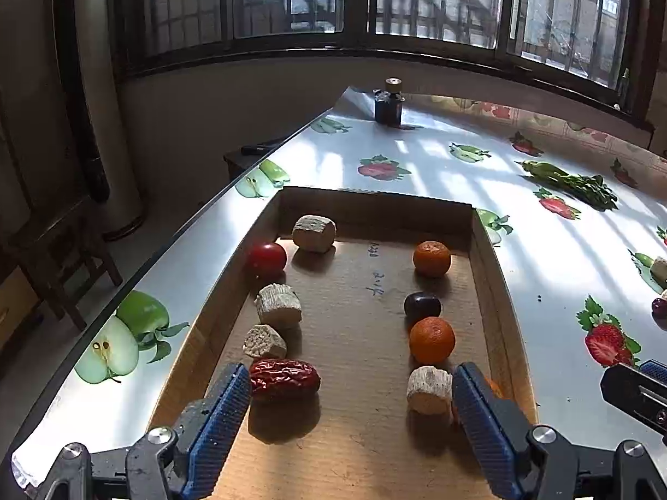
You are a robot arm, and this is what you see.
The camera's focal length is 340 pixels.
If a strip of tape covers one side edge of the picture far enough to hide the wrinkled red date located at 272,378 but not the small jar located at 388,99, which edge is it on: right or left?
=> Left.
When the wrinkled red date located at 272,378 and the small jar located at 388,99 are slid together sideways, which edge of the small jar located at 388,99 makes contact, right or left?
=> Left.
